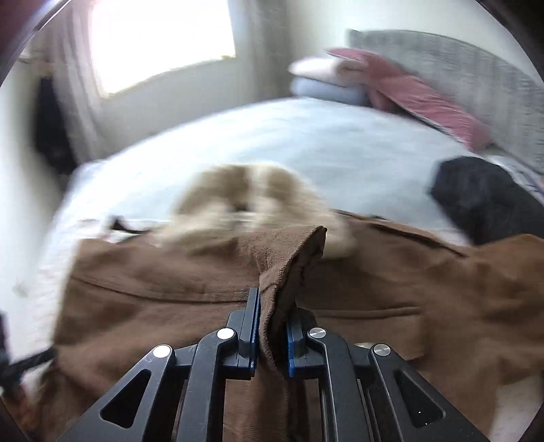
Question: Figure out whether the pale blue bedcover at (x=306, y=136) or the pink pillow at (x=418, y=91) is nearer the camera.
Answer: pale blue bedcover

